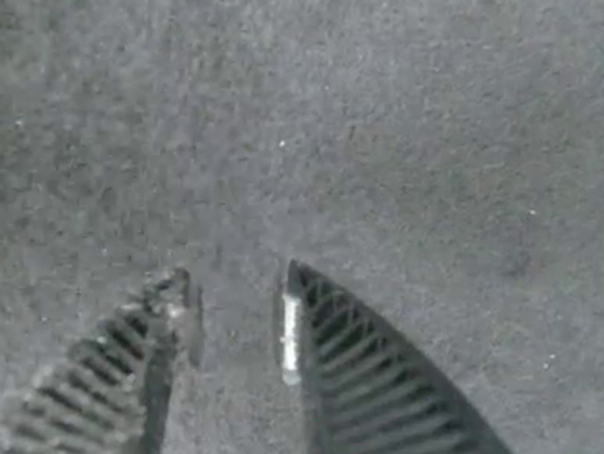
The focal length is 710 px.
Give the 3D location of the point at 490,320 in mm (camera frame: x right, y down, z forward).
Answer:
(44, 22, 170)

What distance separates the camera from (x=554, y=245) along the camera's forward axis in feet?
0.53

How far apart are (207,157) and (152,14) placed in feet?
0.10

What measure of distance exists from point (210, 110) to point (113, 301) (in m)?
0.05

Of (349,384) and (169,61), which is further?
(169,61)

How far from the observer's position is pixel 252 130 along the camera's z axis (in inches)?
5.79

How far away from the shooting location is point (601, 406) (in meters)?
0.18

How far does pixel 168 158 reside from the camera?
14.9 cm

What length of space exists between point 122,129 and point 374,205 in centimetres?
5.6

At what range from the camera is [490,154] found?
15.2 centimetres

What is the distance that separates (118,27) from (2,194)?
0.05 m

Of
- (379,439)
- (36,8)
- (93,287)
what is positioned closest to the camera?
(379,439)

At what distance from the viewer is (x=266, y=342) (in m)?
0.17

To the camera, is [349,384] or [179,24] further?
[179,24]

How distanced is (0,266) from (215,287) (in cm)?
4.9

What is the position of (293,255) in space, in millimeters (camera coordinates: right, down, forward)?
(-2, 7, 161)

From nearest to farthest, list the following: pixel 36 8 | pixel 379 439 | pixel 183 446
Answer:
pixel 379 439 → pixel 36 8 → pixel 183 446

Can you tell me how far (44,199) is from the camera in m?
0.15

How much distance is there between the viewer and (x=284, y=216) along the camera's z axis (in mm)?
156

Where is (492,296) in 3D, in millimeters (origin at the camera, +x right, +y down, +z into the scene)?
(43, 16, 168)

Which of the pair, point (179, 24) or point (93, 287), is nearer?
point (179, 24)

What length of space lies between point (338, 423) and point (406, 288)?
0.07 metres

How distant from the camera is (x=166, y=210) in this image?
0.15m
